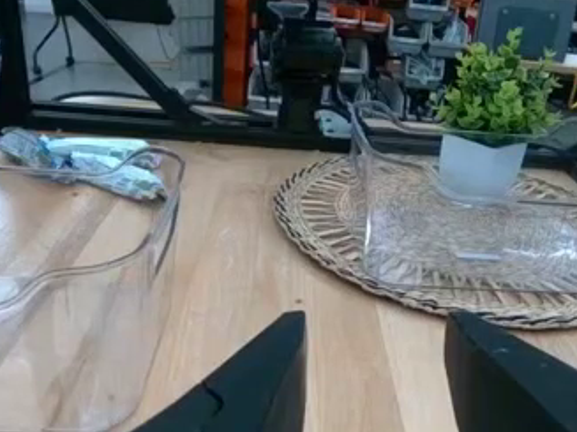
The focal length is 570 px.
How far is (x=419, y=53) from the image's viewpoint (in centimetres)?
239.6

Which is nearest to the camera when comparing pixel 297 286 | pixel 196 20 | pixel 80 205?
pixel 297 286

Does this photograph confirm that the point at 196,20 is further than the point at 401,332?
Yes

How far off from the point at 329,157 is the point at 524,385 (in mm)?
664

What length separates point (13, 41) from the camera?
75.0 cm

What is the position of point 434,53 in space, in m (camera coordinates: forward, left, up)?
(2.387, -0.617, 0.679)

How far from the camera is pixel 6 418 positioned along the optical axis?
0.300m

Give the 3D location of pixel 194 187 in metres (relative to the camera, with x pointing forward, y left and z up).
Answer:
(0.632, 0.101, 0.030)

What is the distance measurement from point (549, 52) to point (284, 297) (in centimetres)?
220.7

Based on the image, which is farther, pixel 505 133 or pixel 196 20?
pixel 196 20

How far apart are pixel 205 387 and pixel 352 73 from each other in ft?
8.284

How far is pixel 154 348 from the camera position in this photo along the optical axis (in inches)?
14.29

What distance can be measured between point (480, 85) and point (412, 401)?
373mm

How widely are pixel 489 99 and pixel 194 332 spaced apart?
385mm

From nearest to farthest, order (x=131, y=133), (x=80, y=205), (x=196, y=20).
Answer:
(x=80, y=205)
(x=131, y=133)
(x=196, y=20)

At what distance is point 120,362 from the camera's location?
0.344 meters

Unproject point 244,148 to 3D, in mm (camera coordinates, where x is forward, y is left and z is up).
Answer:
(761, 57, 87)

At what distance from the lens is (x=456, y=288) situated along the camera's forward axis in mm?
448

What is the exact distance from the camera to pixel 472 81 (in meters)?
0.590

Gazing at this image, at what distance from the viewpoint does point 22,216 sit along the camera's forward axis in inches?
21.58

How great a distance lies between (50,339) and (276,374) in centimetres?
31.6

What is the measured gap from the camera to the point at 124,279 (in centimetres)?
41.8

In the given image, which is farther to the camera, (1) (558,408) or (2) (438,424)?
(2) (438,424)
